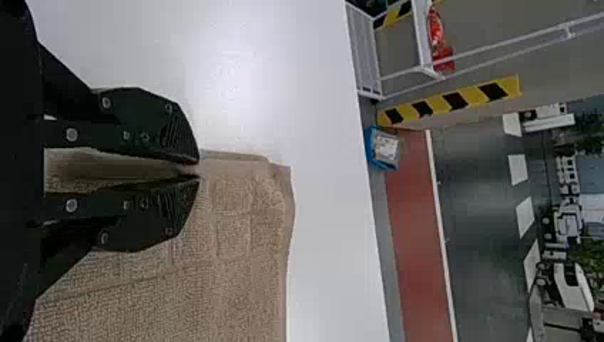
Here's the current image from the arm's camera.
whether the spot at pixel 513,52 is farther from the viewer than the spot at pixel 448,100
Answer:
No
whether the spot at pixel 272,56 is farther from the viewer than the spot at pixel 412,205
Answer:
No
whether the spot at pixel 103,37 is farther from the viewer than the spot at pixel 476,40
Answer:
No
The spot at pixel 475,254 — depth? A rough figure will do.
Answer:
Approx. 11 feet
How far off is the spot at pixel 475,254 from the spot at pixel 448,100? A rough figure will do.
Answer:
Approx. 8 feet
